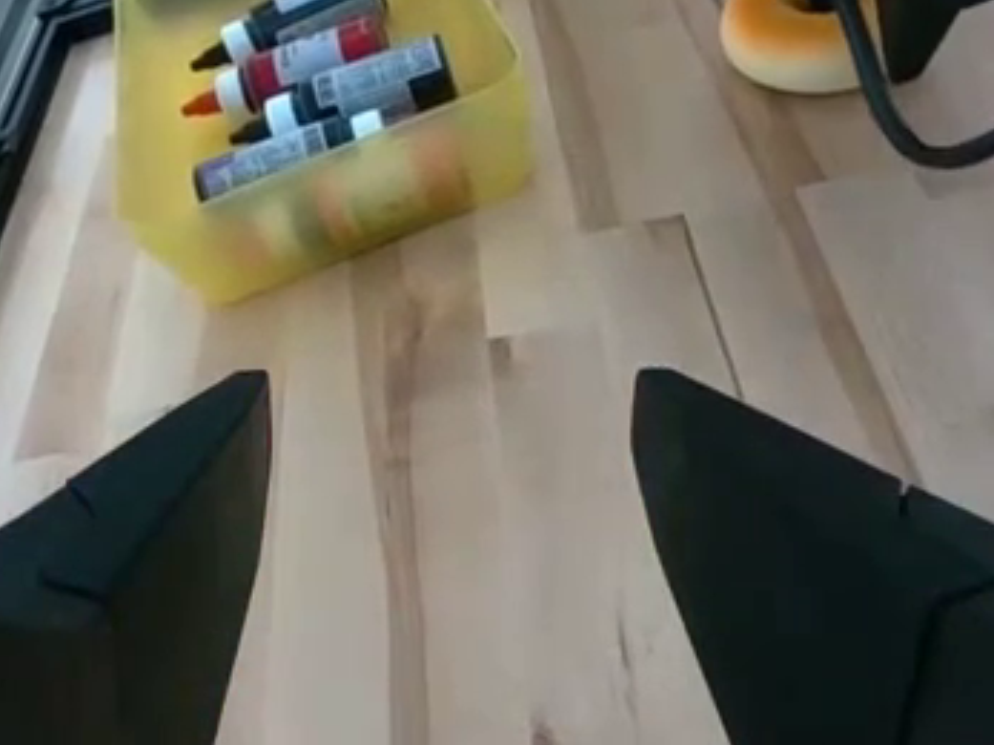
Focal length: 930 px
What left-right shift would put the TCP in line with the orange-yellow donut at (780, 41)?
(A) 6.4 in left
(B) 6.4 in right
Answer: (B) 6.4 in right
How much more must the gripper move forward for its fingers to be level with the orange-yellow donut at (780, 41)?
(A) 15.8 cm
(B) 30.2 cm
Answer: (B) 30.2 cm
